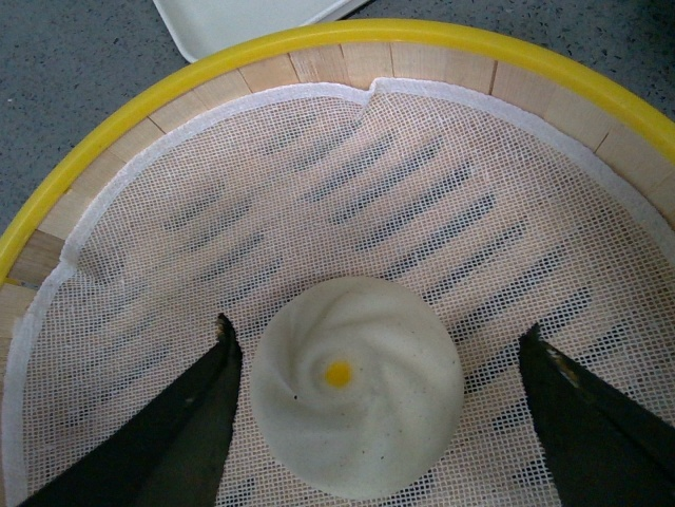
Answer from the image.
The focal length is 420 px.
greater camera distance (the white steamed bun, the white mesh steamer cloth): The white mesh steamer cloth
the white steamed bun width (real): 5.4 centimeters
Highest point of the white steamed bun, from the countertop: 5.8 centimeters
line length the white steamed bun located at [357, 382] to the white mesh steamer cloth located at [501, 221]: 7.3 centimeters
